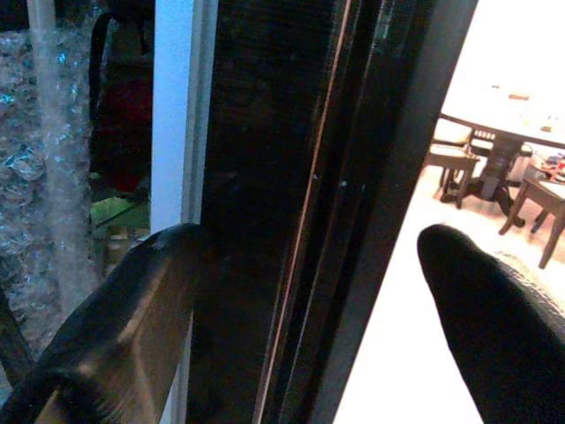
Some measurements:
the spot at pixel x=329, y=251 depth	10 centimeters.
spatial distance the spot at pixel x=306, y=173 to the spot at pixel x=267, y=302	4 centimeters.
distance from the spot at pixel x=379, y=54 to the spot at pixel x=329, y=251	5 centimeters.
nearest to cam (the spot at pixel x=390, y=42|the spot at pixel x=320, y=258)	The spot at pixel x=390, y=42.
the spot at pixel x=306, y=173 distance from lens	9 centimeters.
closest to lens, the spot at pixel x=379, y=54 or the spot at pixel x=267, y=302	The spot at pixel x=379, y=54.
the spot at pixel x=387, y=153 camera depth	9 centimeters.
